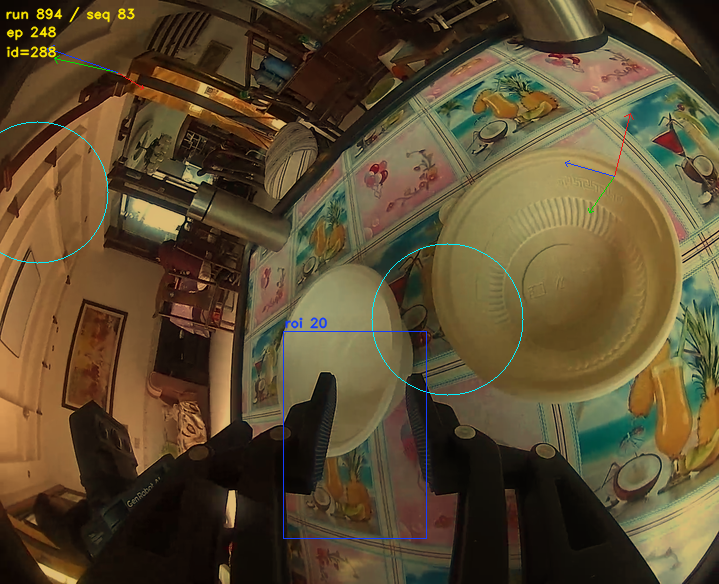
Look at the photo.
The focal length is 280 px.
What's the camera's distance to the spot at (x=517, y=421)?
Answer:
0.143 metres.
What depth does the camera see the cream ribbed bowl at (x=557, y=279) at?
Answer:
0.145 metres.
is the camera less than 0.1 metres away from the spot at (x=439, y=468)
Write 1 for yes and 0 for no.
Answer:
1
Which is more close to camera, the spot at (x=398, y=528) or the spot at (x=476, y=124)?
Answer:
The spot at (x=398, y=528).
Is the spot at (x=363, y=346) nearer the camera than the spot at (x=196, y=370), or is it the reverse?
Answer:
The spot at (x=363, y=346).
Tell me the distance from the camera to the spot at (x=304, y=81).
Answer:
1.970 metres.
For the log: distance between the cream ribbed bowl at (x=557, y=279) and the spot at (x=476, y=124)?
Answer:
0.188 metres.
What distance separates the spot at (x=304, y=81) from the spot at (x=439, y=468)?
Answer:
3.041 metres.
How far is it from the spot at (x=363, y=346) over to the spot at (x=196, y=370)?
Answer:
4.054 metres.
